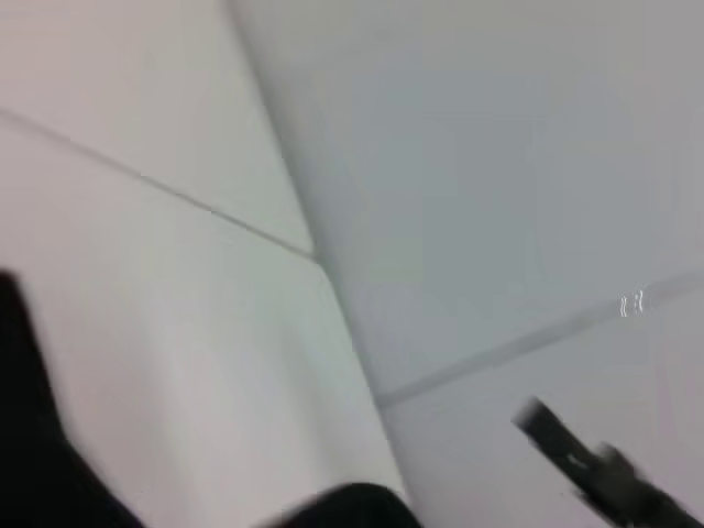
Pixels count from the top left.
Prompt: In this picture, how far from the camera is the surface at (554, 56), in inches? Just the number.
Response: 26.3

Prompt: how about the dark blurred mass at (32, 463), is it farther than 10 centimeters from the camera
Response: Yes

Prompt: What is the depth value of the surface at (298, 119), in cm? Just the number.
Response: 75.5

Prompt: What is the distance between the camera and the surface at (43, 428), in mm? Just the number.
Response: 272

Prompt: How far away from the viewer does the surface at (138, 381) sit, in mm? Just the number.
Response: 360

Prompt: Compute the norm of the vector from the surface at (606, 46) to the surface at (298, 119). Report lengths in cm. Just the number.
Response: 32.4

